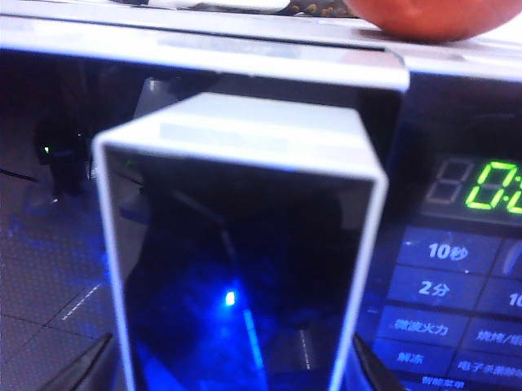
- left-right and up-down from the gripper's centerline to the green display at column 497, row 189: Right: 72 millimetres, up: 29 millimetres.
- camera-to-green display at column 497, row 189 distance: 102 millimetres.
